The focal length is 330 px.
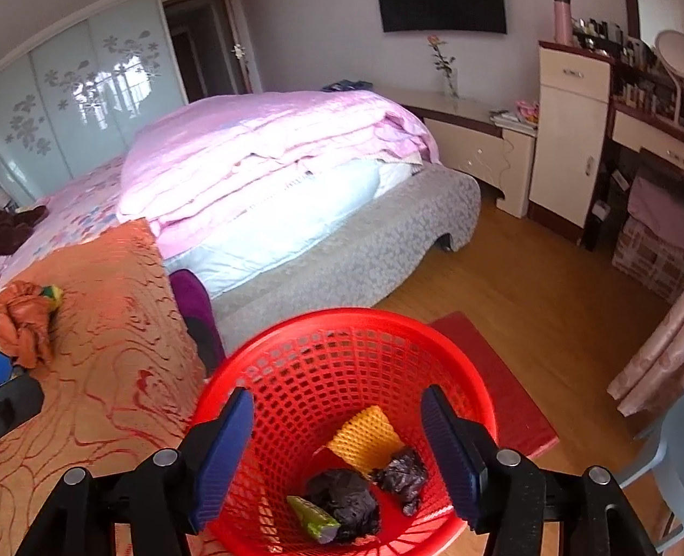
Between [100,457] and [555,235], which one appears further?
[555,235]

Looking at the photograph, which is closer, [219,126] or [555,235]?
[219,126]

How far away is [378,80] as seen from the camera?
2.16 metres

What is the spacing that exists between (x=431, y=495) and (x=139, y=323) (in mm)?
307

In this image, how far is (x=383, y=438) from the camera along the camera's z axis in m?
0.31

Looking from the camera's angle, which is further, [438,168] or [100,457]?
[438,168]

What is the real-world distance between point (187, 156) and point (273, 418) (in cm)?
65.8

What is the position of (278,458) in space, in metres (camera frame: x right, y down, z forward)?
(-0.063, 0.179, 0.293)

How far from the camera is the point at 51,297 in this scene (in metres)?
0.25

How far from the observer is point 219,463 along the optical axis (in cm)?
7.5

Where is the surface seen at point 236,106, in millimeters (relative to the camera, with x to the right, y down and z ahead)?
(-409, -683, 1143)

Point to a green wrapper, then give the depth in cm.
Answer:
[313,518], 24.2 cm

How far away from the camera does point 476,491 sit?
0.203 feet

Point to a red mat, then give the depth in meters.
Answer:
(496, 377), 0.391 meters

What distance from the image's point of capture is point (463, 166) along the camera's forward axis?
1467 millimetres

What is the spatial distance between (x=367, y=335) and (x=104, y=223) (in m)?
0.94

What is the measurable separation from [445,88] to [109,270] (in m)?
1.93

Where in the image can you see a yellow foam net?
(366, 438)

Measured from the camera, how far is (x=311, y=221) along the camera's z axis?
0.84 m

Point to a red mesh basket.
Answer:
(341, 355)

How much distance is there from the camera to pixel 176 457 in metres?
0.07
